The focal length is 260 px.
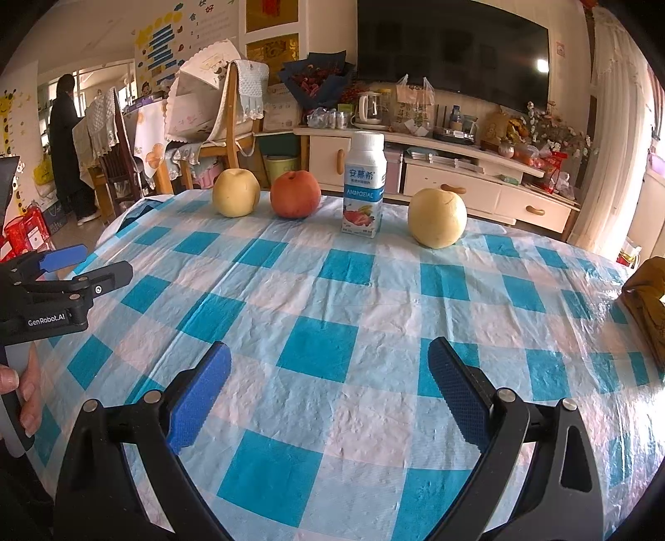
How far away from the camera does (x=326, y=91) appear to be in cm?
115.5

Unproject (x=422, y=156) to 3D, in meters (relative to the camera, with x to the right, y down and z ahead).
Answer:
(0.502, -0.618, 1.200)

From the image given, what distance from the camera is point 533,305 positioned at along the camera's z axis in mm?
227

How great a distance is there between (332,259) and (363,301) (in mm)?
74

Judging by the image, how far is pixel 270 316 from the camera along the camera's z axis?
22.9cm

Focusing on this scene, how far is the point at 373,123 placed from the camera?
3.905ft

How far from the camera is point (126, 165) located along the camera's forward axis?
98.9cm

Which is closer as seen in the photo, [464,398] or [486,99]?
[464,398]

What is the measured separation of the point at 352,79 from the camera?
3.906ft

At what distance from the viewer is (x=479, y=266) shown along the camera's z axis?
285 millimetres

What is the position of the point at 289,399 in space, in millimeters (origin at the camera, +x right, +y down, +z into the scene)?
(-29, 92, 165)

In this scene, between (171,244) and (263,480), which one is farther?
(171,244)

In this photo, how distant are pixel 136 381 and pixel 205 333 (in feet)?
0.276

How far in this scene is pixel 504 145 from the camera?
101.0 cm

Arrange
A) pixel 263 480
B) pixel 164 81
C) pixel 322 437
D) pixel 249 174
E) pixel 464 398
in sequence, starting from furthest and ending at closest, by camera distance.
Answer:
pixel 164 81, pixel 249 174, pixel 322 437, pixel 263 480, pixel 464 398

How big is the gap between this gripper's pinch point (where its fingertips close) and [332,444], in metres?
0.077

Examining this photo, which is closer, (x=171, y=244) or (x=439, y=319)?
(x=439, y=319)

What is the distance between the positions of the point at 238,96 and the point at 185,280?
1259mm

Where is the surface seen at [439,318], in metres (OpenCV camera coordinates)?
(0.105, 0.044, 0.223)

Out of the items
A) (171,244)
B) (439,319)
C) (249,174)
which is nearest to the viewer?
(439,319)

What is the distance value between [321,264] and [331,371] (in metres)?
0.137

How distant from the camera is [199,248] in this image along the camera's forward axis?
321 millimetres

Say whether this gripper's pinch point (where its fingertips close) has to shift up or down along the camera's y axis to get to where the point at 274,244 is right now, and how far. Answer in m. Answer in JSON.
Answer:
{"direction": "up", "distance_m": 0.071}

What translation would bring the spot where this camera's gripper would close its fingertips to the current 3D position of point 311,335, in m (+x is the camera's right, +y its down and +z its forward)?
(-0.016, 0.018, 0.083)

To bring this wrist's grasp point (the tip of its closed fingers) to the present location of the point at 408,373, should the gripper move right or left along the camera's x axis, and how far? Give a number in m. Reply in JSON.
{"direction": "right", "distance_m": 0.060}

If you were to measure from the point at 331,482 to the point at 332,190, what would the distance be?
4.774 ft

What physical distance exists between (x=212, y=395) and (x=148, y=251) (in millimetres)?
333
